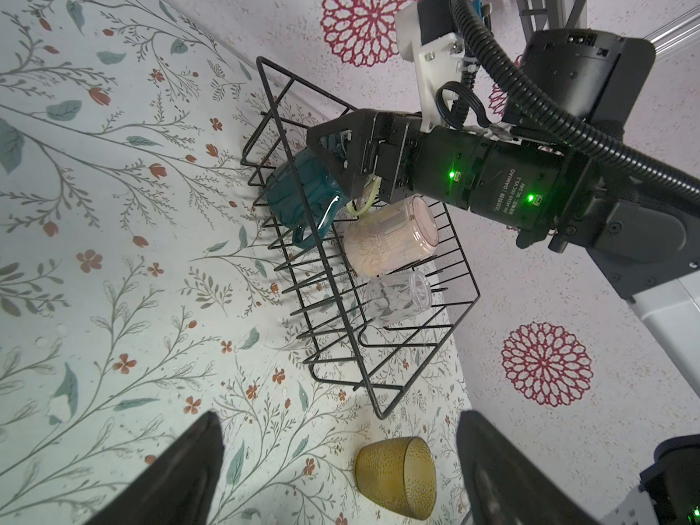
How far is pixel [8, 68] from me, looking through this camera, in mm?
220
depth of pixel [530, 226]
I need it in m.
0.221
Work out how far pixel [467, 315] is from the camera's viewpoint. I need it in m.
0.796
